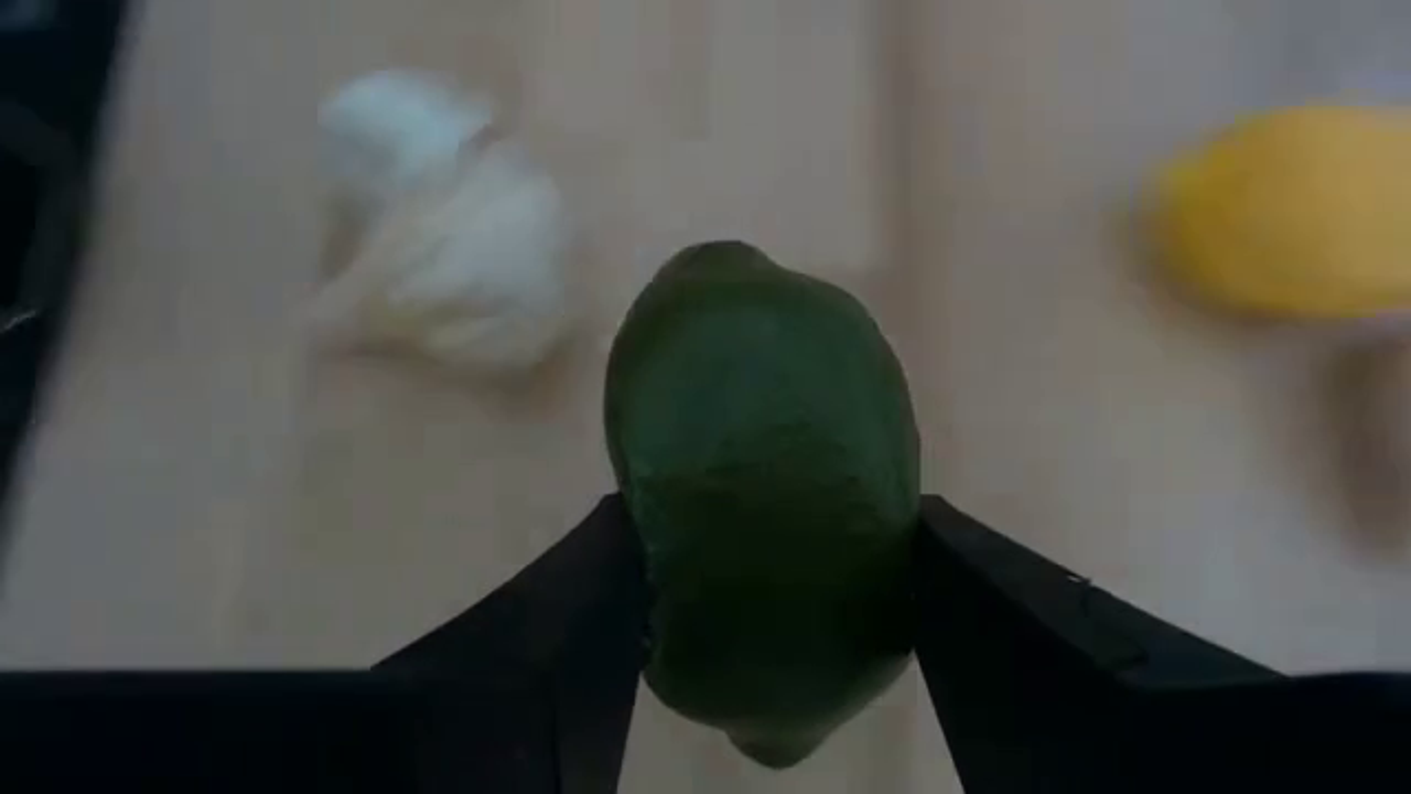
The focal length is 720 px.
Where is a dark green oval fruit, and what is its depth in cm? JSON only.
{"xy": [761, 426], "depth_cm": 8.8}
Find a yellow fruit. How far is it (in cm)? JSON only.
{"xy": [1282, 201], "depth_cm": 15.4}
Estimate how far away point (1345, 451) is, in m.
0.18
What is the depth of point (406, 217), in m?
0.16
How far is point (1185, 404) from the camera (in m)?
0.18
